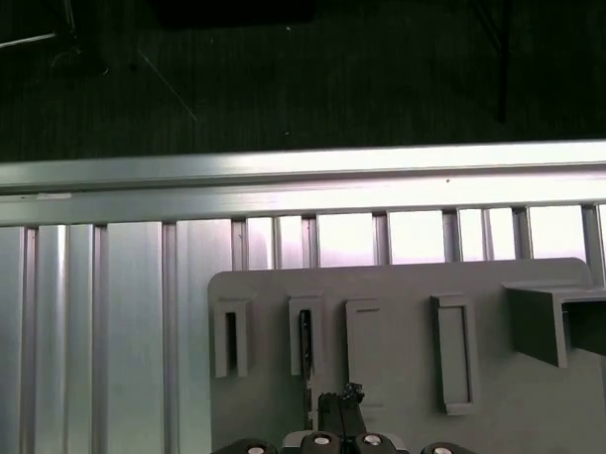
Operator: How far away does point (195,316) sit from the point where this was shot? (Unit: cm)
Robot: About 21.5 centimetres from the camera.
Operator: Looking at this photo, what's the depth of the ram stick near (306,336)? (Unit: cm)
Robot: Looks like 18.8 centimetres.
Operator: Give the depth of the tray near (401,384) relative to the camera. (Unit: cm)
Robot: 20.7 centimetres from the camera.
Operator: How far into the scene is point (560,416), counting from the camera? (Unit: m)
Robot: About 0.207 metres from the camera.
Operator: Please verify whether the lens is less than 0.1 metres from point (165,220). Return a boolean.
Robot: false
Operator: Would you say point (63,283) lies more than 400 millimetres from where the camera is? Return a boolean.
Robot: false
